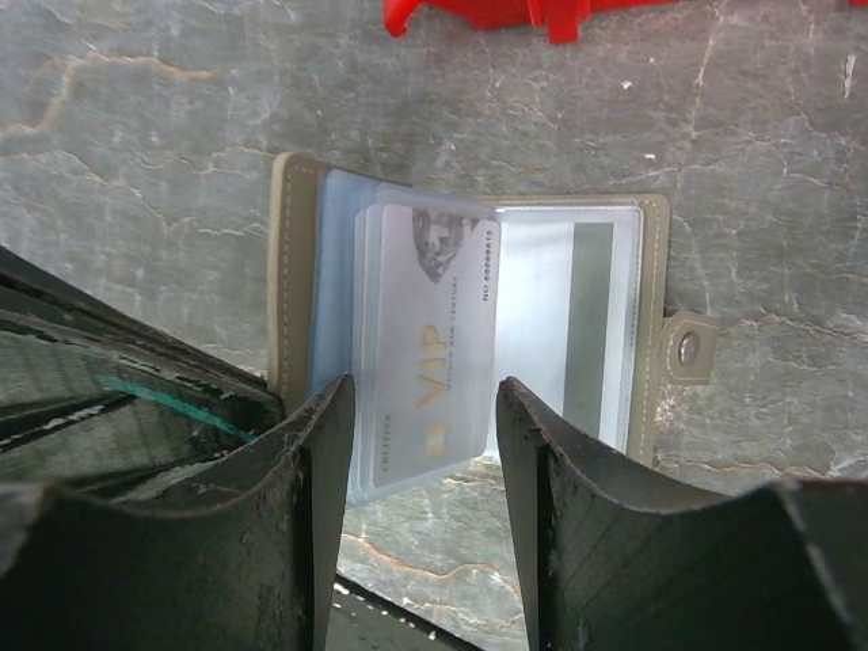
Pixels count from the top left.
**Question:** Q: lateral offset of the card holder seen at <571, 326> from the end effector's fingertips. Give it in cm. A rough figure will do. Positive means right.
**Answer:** 5

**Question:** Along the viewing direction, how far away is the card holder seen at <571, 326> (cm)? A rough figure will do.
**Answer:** 19

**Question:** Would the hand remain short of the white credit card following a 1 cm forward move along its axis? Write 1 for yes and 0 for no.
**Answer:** 1

